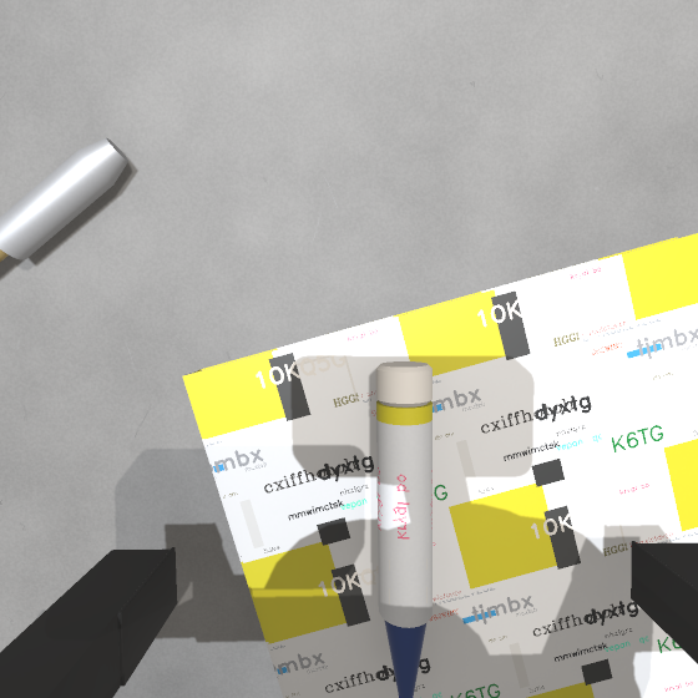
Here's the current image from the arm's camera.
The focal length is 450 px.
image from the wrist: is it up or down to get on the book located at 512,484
Up.
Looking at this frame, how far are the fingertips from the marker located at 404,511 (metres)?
0.014 metres.
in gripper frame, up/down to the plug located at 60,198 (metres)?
Up 0.087 metres.
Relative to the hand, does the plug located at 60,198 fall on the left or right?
Left.
